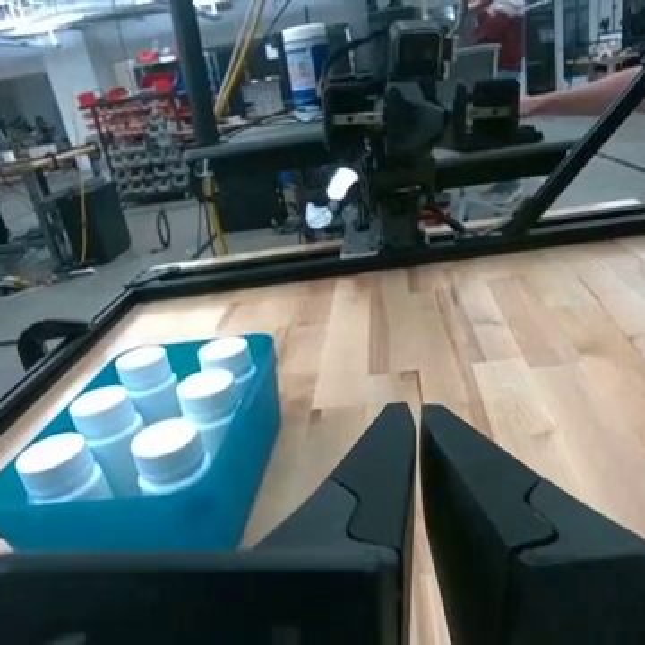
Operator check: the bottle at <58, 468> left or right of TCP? left
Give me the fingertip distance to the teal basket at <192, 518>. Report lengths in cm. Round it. About 23 centimeters from the teal basket at <192, 518>.
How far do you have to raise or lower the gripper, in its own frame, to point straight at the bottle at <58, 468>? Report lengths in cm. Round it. It's 11 centimeters down in the gripper's frame.
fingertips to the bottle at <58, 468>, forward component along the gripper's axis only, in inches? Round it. It's 6 inches.
